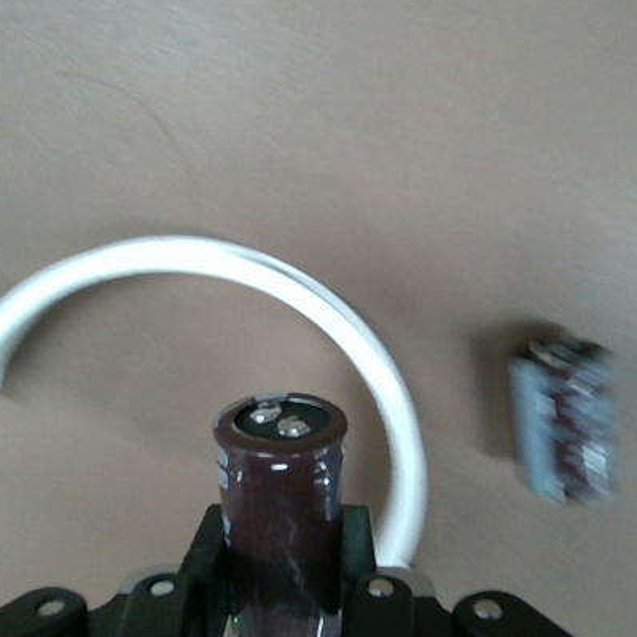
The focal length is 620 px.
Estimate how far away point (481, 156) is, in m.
0.196
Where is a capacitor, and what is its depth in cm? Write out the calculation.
Pixel: (279, 539)
Edge pixels: (225, 535), (339, 535)
Size in the image = 339 - 225 = 114 px
True size: about 2.5 cm
Depth = focal length * true size / size in the image = 620 * 2.5 / 114 = 13.6 cm
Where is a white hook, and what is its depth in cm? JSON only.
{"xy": [187, 257], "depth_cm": 19.0}
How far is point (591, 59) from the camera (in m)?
0.187
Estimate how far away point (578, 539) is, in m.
0.231
